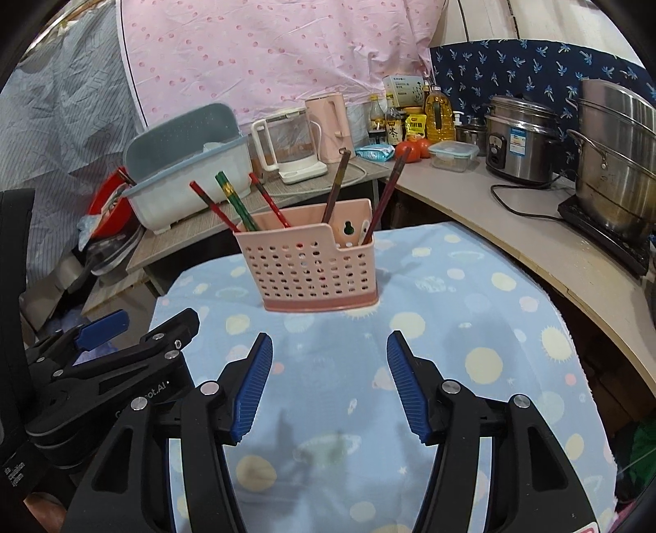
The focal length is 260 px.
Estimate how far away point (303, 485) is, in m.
0.193
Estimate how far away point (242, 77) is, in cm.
65.9
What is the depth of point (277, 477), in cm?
20.2
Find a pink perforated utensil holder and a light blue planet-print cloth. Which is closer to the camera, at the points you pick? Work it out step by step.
Pink perforated utensil holder: at (306, 267), depth ~ 34.1 cm
Light blue planet-print cloth: at (329, 458), depth ~ 21.6 cm
Compare the depths: 21.6 < 34.1
Answer: light blue planet-print cloth
